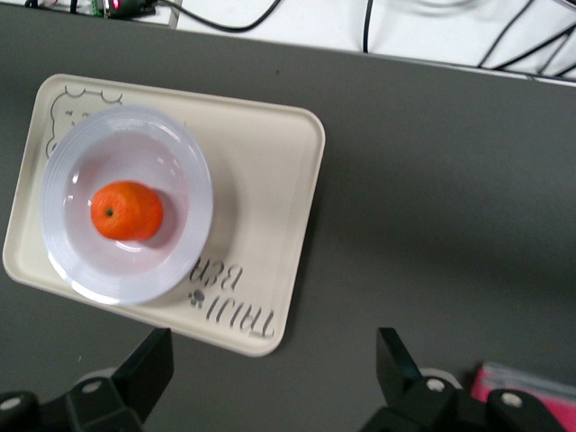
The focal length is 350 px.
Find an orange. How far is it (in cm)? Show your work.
Pixel: (127, 211)
Edges: (126, 181), (126, 239)
Span in pixels = 239 − 181 = 58 px
Real span ≈ 6.3 cm
Distance from the camera = focal length × real span / span in pixels = 350 × 6.3 / 58 = 38.0 cm
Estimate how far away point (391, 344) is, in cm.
13.2
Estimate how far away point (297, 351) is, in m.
0.37
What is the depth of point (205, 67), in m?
0.41
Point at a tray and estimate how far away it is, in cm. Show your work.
Pixel: (263, 148)
Edges: (137, 318), (186, 93)
Span in pixels = √((186 − 137)² + (318 − 93)²) = 230 px
Real span ≈ 27.4 cm
Distance from the camera = focal length × real span / span in pixels = 350 × 27.4 / 230 = 41.7 cm
